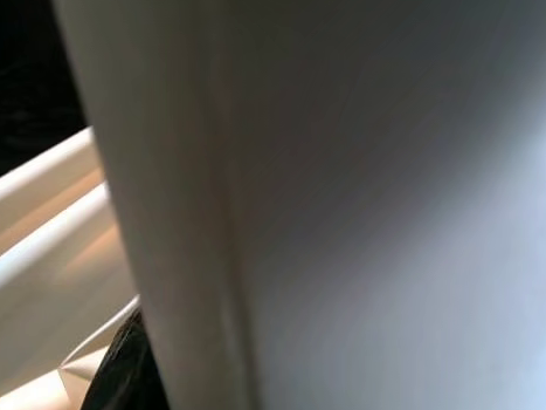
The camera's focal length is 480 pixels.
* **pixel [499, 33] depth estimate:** 4.2 cm
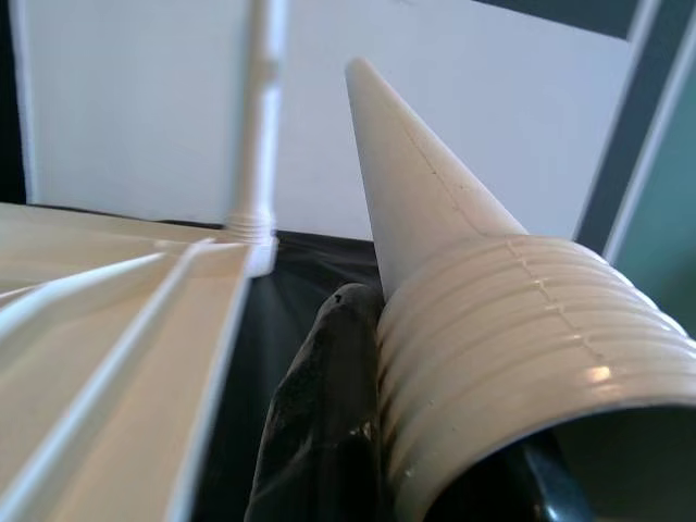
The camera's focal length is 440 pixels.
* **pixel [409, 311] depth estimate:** 6.5 cm
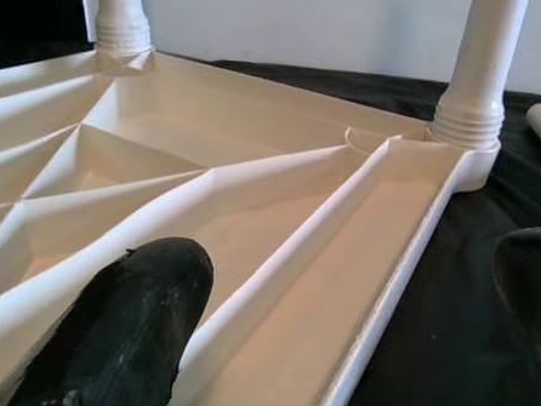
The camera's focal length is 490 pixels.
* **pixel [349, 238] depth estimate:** 26.3 cm
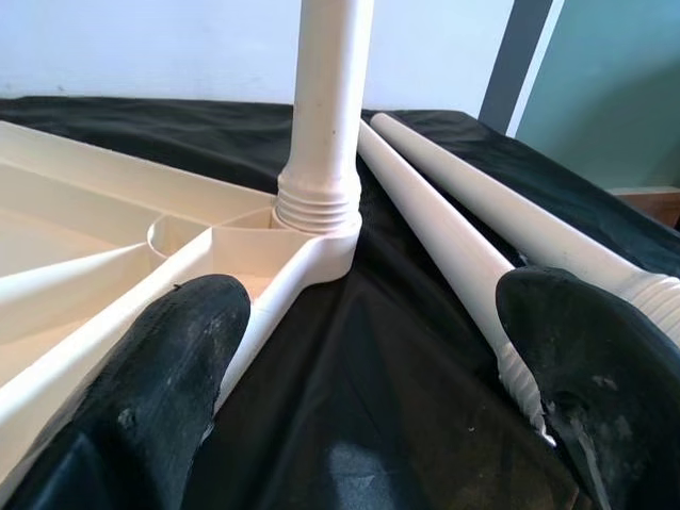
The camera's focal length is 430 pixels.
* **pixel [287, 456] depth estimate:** 15.9 cm
